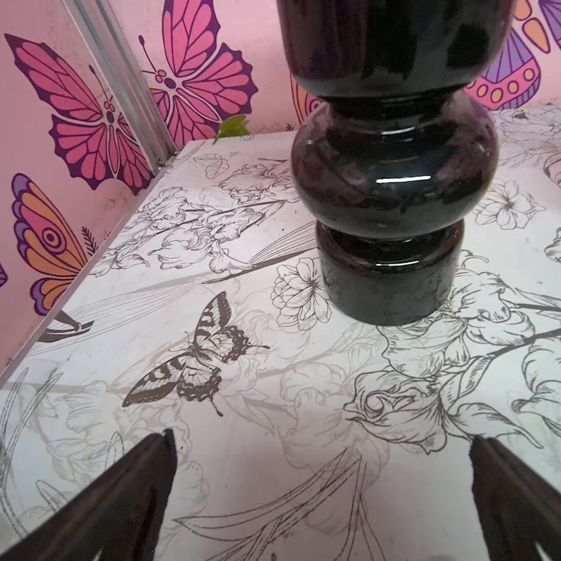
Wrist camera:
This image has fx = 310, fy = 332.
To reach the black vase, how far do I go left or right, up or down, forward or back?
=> right 0.031 m, then up 0.073 m, then forward 0.080 m
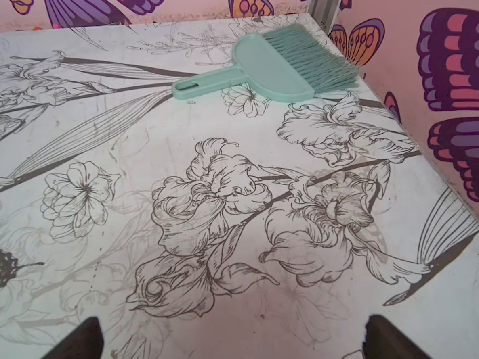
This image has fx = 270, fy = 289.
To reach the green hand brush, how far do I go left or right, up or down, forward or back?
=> right 0.053 m, then up 0.058 m, then forward 0.271 m
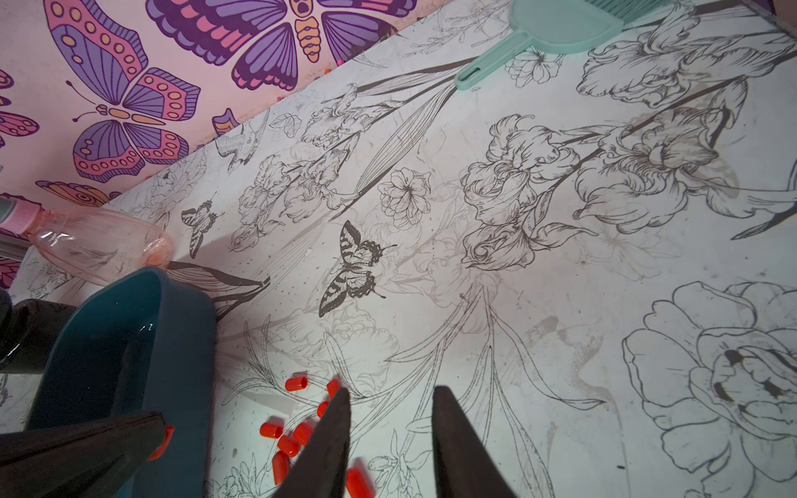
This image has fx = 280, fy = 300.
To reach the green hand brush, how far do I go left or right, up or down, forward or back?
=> right 0.165 m, then up 0.141 m, then forward 0.264 m
